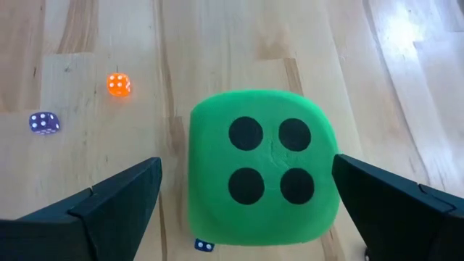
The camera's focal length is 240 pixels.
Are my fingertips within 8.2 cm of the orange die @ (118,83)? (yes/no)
No.
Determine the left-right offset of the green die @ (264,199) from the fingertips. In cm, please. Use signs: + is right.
0.5
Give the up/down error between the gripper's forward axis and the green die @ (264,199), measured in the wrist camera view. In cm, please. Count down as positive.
1.4
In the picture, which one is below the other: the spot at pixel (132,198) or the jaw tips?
The spot at pixel (132,198).
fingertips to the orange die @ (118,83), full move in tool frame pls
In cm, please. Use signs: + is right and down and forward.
-9.9, -2.5, 8.8
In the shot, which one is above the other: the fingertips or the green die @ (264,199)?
The fingertips.
